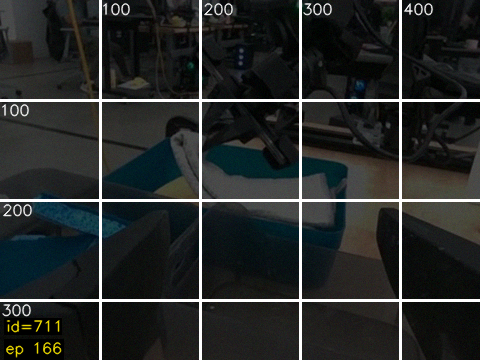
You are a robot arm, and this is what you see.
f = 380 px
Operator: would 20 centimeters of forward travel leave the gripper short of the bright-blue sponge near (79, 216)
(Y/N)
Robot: N
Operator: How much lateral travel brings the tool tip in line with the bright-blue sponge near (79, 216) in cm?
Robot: 13.2 centimeters to the left
